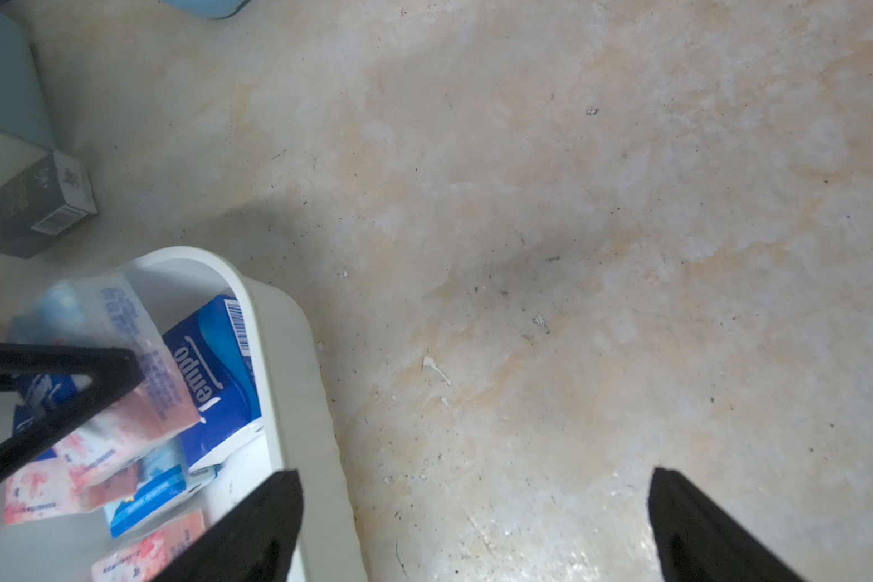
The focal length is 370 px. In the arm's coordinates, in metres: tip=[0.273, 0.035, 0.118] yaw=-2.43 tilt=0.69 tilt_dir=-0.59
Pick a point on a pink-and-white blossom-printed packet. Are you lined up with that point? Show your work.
Pink-and-white blossom-printed packet: pixel (122, 573)
Where the gripper would land, going straight down: (505, 423)
Error right in the picture ≈ -0.192 m
Error up in the picture ≈ -0.068 m
Picture right, in the arm's axes = (cos(yaw), sin(yaw)) = (cos(-2.43), sin(-2.43)) = (-0.757, -0.653)
Picture up, in the arm's axes = (-sin(yaw), cos(yaw)) = (0.653, -0.757)
Move = error right × picture right + error up × picture up = -0.192 × (-0.757, -0.653) + (-0.068) × (0.653, -0.757) = (0.101, 0.177) m
Goal = tip + move = (0.273, 0.035) + (0.101, 0.177) = (0.374, 0.212) m
Length of the move = √(0.101² + 0.177²) = 0.204 m
Lined up (within 0.02 m)? 0.204 ≥ 0.02, so no
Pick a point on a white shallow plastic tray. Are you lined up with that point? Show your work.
White shallow plastic tray: pixel (33, 559)
Where the gripper would land, going straight down: (505, 423)
Error right in the picture ≈ -0.226 m
Error up in the picture ≈ -0.059 m
Picture right, in the arm's axes = (cos(yaw), sin(yaw)) = (cos(-2.43), sin(-2.43)) = (-0.757, -0.653)
Picture up, in the arm's axes = (-sin(yaw), cos(yaw)) = (0.653, -0.757)
Move = error right × picture right + error up × picture up = -0.226 × (-0.757, -0.653) + (-0.059) × (0.653, -0.757) = (0.133, 0.192) m
Goal = tip + move = (0.273, 0.035) + (0.133, 0.192) = (0.406, 0.227) m
Length of the move = √(0.133² + 0.192²) = 0.234 m
Lined up (within 0.02 m)? 0.234 ≥ 0.02, so no
